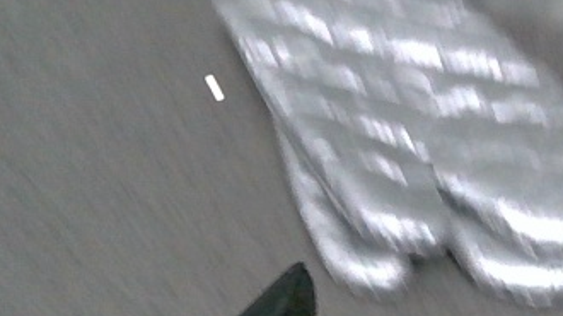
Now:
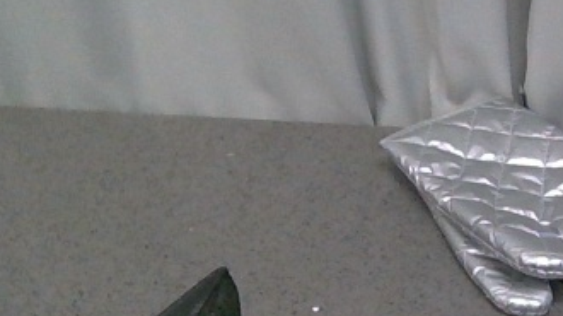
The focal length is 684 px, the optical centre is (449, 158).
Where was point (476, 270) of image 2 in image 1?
[312, 215]
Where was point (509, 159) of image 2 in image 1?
[393, 54]
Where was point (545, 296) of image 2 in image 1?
[397, 271]
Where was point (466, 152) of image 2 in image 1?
[337, 37]
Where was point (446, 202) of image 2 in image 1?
[286, 115]
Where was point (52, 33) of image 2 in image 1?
out of view
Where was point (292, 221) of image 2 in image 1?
[71, 108]
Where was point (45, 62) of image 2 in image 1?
out of view
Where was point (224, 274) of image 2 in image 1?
on the gripper
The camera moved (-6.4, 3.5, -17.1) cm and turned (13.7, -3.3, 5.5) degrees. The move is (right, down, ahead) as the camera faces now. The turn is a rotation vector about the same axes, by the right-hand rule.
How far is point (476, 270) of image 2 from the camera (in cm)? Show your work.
In image 1: (312, 215)
Lens distortion: small
Without the rotation = (312, 215) rotated by (-13.7, 3.3, -5.5) degrees = (361, 397)
Parallax in y = 397 − 270 = 127 px
Pixels from centre = 397 − 158 = 239 px
Depth = (focal length × move down − pixels from centre × move ahead) / parallax = (684 × 3.5 − 239 × (-17.1)) / 127 = (2394 − (-4086.9)) / 127 = 6480.9 / 127 = 51.0 cm
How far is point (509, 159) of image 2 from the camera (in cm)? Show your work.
In image 1: (393, 54)
Lens distortion: small
Without the rotation = (393, 54) rotated by (-13.7, 3.3, -5.5) degrees = (431, 222)
Parallax in x = 431 − 509 = -78 px
Pixels from centre = 431 − 449 = -18 px
Depth = (focal length × move right − pixels from centre × move ahead) / parallax = (684 × (-6.4) − (-18) × (-17.1)) / (-78) = (-4377.6 − 307.8) / (-78) = -4685.4 / (-78) = 60.1 cm
